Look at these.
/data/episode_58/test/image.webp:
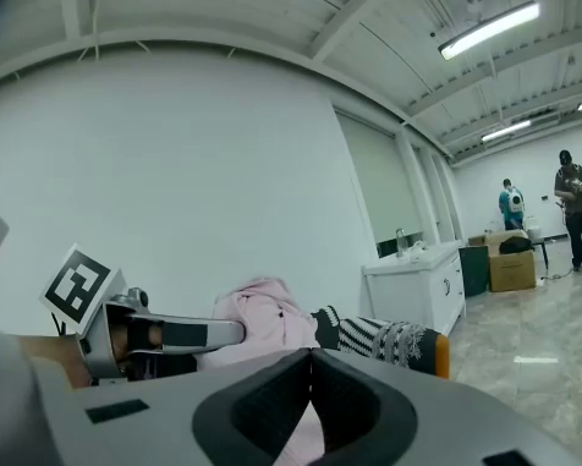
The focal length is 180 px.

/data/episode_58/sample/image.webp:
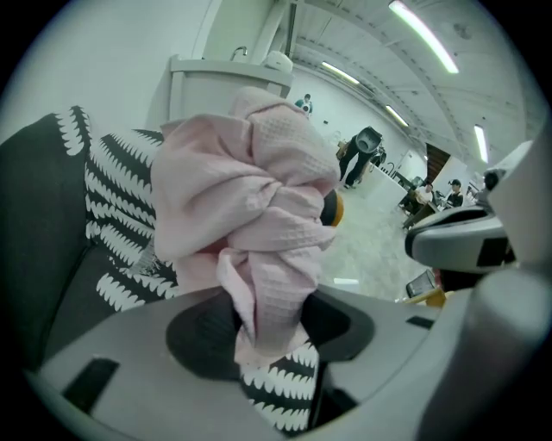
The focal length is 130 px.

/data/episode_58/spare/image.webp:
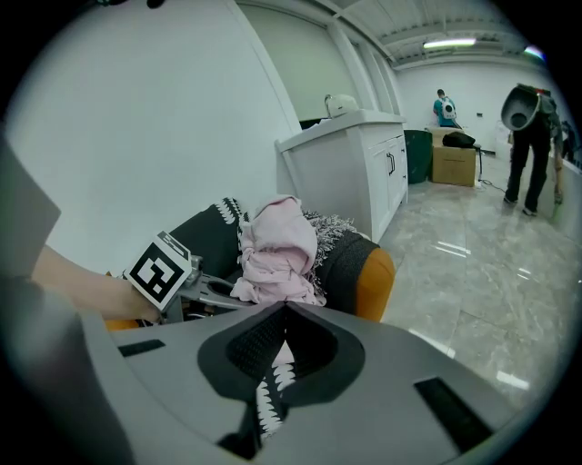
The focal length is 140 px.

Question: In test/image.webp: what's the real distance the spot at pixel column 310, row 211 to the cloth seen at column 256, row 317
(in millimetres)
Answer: 1027 mm

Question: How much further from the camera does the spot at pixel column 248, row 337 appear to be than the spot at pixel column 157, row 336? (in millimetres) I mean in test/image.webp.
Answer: 48 mm

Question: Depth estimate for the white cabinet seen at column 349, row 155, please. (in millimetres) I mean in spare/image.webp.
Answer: 474 mm

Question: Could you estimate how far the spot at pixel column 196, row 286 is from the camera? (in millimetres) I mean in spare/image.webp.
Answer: 159 mm

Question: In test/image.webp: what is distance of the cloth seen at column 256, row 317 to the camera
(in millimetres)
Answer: 197 mm

